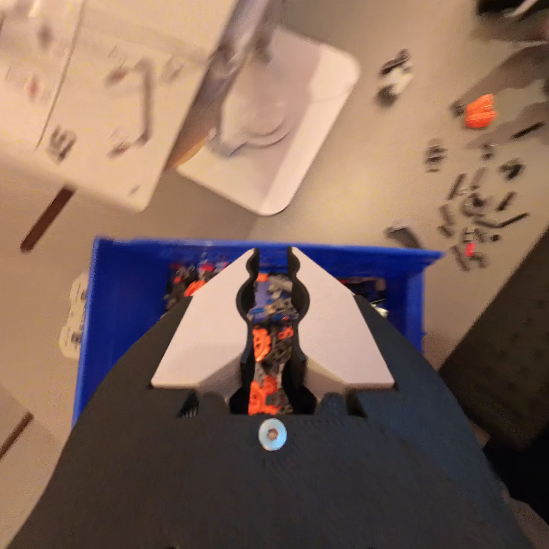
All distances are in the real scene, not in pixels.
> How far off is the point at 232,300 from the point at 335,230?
217 millimetres.
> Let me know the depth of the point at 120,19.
91 millimetres.
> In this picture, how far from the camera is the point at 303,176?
283 millimetres.
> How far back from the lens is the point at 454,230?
265 millimetres.
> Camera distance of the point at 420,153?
274 millimetres.
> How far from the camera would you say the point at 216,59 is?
111 millimetres.
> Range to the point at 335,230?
278 millimetres.
